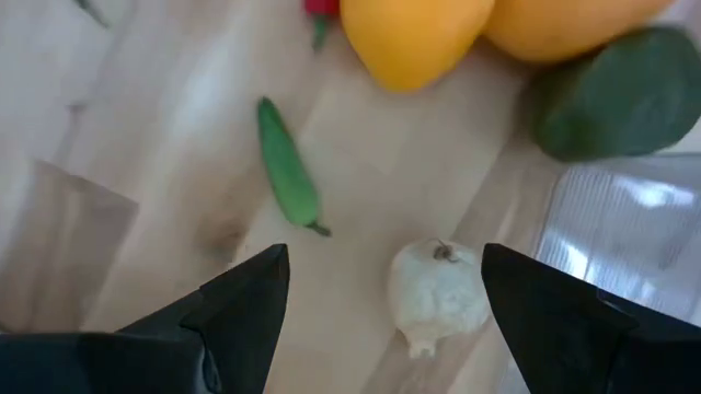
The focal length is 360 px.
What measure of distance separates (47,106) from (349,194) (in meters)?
0.123

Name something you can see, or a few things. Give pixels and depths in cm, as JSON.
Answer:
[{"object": "white garlic", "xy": [439, 296], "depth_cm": 14.1}, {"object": "small green pepper", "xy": [287, 164], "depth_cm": 14.4}]

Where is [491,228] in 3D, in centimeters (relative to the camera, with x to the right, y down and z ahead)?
(7.0, 1.4, 18.0)

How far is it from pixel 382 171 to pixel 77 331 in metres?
0.151

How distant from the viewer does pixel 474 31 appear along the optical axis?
12.0 cm

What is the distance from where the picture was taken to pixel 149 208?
14.8 cm

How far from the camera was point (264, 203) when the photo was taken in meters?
0.156

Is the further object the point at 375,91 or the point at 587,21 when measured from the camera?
the point at 375,91

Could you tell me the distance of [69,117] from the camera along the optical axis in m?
0.135

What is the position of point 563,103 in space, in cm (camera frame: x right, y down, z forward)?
(8.0, -3.7, 13.4)

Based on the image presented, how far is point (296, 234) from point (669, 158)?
0.207 metres

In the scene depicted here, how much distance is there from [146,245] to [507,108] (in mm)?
175

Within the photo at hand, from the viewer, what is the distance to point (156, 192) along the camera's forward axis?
0.147 m

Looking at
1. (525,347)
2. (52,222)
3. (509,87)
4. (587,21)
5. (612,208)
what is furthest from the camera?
(612,208)

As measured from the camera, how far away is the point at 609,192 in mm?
190

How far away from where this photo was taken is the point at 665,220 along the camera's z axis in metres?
0.201

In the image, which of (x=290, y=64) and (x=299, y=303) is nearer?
(x=290, y=64)

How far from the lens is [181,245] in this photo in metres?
0.153
